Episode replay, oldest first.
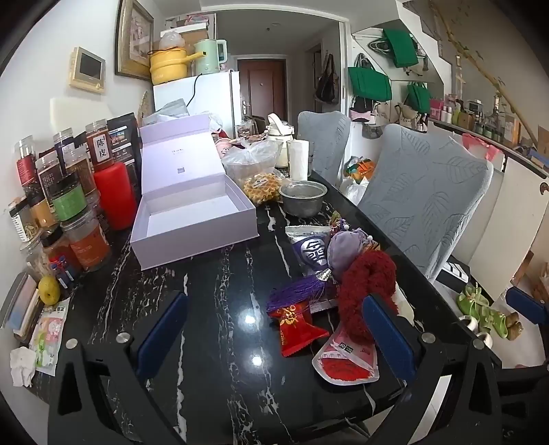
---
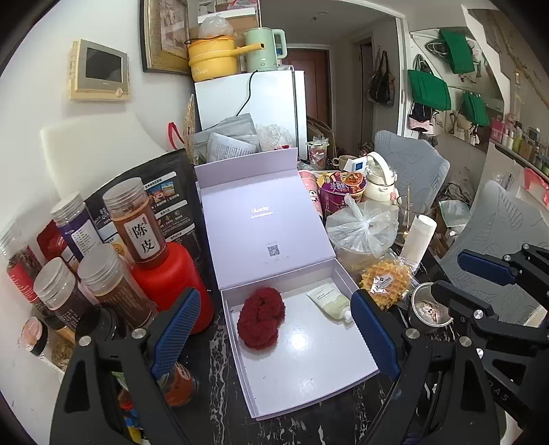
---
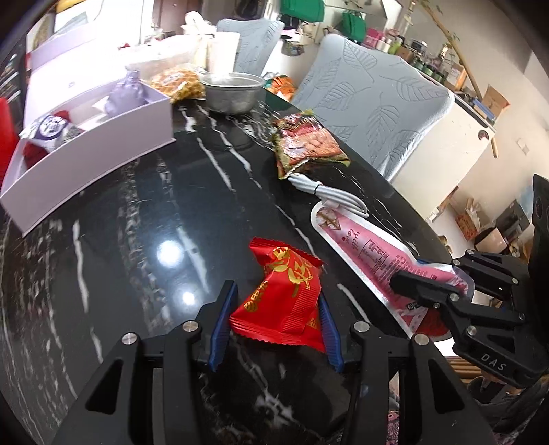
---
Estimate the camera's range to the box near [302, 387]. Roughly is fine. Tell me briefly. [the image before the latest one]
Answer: Looks like 249 mm.
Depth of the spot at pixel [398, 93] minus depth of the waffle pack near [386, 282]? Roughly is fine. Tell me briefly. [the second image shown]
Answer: Around 1001 mm deeper.
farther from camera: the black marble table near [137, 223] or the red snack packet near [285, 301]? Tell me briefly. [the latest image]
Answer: The black marble table.
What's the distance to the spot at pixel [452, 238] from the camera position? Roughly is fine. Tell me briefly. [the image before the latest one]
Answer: The depth is 1221 mm.
